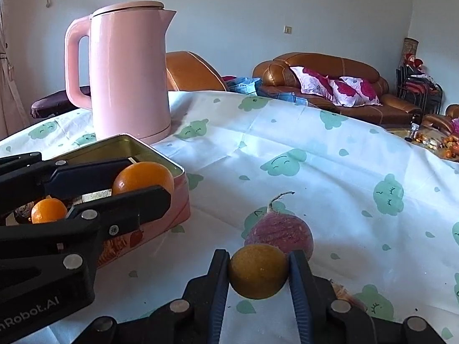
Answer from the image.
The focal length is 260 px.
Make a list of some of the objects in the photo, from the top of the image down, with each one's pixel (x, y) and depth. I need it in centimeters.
1. pink electric kettle: [127, 66]; 30.8 cm
2. brown leather armchair: [186, 70]; 124.6 cm
3. brown leather sofa: [186, 70]; 124.6 cm
4. brown leather sofa: [276, 75]; 234.1 cm
5. pink floral pillow: [349, 91]; 245.8 cm
6. purple radish: [288, 233]; 17.0 cm

